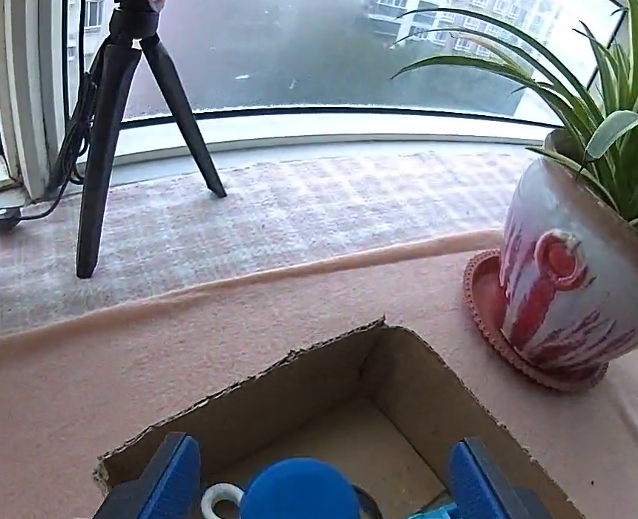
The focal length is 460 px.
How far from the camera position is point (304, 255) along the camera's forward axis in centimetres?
36.6

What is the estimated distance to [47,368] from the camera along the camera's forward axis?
0.237m

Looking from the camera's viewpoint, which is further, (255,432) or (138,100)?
(138,100)

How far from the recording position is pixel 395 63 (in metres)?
0.526

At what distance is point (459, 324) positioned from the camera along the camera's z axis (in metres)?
0.343

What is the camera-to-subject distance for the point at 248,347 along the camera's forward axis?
0.933 feet

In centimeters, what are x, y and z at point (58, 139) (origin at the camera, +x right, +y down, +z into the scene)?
(-23.0, -11.4, 35.2)

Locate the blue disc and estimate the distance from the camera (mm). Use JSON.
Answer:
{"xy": [299, 516], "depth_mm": 154}

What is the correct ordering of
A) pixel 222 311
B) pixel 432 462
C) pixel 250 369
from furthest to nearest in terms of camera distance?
pixel 222 311, pixel 250 369, pixel 432 462

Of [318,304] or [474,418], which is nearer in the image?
[474,418]

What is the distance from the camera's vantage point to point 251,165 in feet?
1.468

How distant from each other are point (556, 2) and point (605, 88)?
1.495 feet

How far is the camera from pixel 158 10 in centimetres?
25.4

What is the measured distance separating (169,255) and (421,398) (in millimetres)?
212

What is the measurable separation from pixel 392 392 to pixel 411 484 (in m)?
0.055

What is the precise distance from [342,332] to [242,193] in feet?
0.564

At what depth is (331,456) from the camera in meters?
0.235

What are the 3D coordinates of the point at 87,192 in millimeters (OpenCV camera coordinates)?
(-156, -49, 281)
